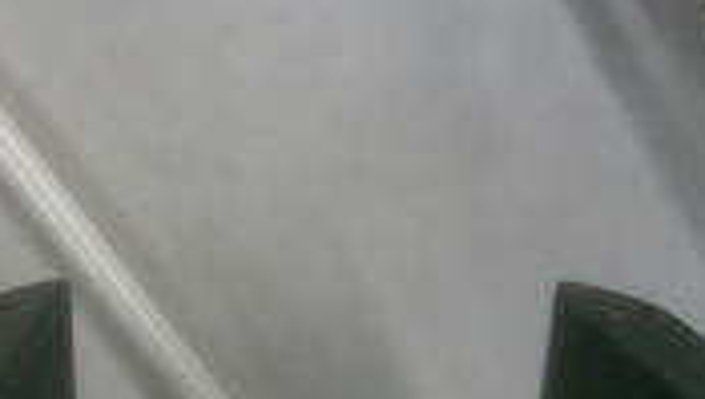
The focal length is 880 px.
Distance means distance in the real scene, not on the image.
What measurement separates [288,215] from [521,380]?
0.045m

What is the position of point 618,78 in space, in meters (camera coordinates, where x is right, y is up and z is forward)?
(0.044, 0.020, 0.157)

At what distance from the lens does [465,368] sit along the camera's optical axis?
140 millimetres

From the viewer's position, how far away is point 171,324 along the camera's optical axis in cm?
13.3

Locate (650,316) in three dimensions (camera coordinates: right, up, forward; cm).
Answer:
(3.0, -1.2, 9.3)

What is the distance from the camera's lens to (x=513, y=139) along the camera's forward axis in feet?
0.495

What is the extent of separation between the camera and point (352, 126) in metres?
0.146

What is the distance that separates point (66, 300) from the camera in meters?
0.092

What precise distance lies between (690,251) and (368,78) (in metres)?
0.060

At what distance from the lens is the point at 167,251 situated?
5.31 inches

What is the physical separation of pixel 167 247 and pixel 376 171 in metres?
0.036

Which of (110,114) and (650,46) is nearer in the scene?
(110,114)

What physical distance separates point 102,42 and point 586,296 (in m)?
0.086

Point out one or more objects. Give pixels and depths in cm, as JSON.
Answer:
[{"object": "white chopstick", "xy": [62, 231], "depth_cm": 13.2}]

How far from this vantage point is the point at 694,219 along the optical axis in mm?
154

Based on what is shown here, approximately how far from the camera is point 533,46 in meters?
0.155
